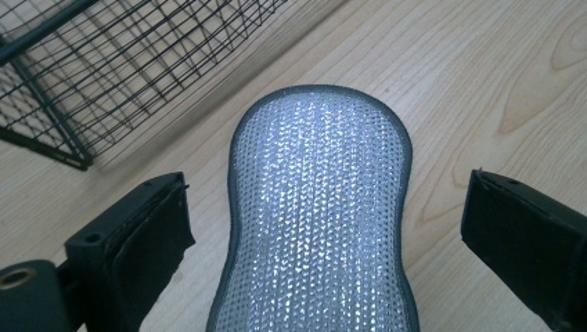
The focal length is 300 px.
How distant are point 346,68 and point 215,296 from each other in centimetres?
15.2

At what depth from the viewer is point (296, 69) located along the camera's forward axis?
193 mm

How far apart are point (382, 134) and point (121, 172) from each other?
155 millimetres

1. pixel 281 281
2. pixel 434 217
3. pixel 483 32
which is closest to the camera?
pixel 281 281

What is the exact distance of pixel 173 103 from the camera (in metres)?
0.193

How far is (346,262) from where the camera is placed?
140mm

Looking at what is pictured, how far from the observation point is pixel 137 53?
0.204m

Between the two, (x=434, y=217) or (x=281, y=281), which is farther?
(x=434, y=217)

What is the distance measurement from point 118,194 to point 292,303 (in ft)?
0.397

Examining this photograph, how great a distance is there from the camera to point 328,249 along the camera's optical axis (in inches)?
5.59

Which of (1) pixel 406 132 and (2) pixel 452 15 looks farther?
(2) pixel 452 15

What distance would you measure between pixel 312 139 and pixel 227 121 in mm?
58

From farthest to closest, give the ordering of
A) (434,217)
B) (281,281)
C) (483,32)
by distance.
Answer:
(483,32) → (434,217) → (281,281)

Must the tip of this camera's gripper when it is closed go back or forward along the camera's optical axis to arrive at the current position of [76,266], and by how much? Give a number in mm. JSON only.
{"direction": "back", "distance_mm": 57}

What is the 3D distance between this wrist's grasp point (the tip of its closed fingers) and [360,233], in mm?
45

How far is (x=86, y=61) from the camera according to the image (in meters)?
0.204

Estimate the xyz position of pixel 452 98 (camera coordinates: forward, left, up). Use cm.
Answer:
(17.9, -9.5, 4.0)

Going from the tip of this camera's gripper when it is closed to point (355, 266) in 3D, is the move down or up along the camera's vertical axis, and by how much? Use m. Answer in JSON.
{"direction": "down", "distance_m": 0.039}

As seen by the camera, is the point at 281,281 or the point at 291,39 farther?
the point at 291,39

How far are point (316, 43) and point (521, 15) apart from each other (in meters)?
0.134

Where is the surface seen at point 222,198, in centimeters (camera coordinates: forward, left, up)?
(17.2, 4.1, -1.8)

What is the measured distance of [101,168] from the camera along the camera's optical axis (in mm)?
183

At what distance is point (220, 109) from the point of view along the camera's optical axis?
0.189m

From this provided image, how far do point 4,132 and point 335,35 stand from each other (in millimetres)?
182

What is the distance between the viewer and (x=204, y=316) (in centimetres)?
15.4

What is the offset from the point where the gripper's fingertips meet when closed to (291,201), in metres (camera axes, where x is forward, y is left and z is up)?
(0.037, 0.011, -0.010)

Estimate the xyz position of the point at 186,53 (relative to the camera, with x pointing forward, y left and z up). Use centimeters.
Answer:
(20.0, 7.2, 7.5)
